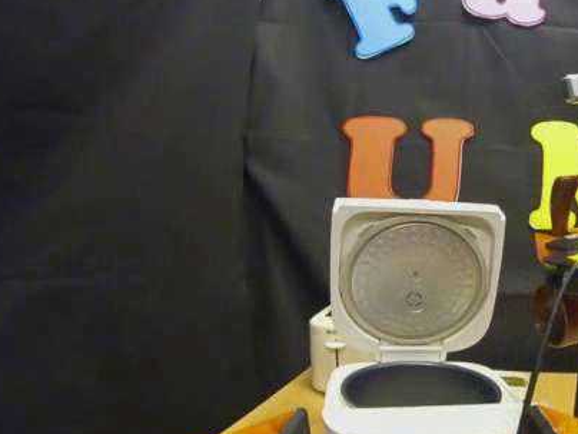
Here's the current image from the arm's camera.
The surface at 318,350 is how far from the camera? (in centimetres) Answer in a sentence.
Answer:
The depth of the surface at 318,350 is 78.7 centimetres.
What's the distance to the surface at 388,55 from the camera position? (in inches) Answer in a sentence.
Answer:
The distance between the lens and the surface at 388,55 is 42.1 inches.
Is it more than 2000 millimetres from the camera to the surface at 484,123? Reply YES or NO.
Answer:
NO.
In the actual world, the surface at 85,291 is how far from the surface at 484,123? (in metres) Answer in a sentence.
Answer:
The vector from the surface at 85,291 to the surface at 484,123 has a length of 0.975 metres.
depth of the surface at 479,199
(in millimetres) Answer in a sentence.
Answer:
The surface at 479,199 is at a depth of 992 millimetres.
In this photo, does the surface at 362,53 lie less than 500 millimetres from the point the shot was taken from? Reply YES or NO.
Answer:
NO.
